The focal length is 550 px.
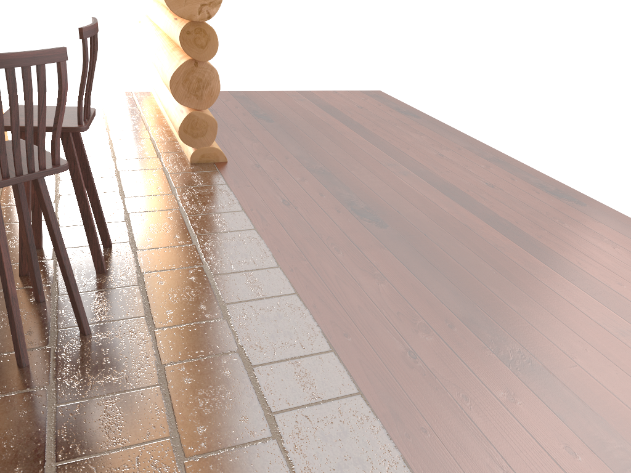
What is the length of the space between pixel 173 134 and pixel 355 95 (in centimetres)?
309

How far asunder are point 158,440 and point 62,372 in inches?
23.8

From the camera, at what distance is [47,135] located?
5.09m

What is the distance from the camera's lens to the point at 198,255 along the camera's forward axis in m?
3.37

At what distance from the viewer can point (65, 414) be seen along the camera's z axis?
2171mm

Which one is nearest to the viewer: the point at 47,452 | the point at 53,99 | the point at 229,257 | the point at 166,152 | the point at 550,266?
the point at 47,452

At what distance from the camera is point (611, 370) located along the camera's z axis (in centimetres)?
271

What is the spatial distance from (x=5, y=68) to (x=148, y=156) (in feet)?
9.75

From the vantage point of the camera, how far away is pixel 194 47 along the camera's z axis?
14.0 ft

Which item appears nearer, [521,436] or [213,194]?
[521,436]

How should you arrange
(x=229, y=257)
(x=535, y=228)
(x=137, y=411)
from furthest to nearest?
(x=535, y=228)
(x=229, y=257)
(x=137, y=411)

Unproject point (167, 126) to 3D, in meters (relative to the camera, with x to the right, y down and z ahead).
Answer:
(-1.52, -1.13, 5.63)

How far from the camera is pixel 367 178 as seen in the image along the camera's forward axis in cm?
477

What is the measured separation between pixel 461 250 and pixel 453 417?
1589 millimetres

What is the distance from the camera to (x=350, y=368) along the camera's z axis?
2.56 m

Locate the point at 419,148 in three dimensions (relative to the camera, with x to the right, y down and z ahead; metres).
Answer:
(1.09, -0.92, 5.70)

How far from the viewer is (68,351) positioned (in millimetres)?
2496

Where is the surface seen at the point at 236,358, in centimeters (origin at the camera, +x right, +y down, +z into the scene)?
(-37, 57, 255)

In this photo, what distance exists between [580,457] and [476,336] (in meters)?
0.79

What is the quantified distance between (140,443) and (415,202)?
2947 millimetres

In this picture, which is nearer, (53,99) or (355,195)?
(355,195)

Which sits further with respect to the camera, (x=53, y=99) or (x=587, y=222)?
(x=53, y=99)

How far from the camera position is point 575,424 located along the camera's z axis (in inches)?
92.9
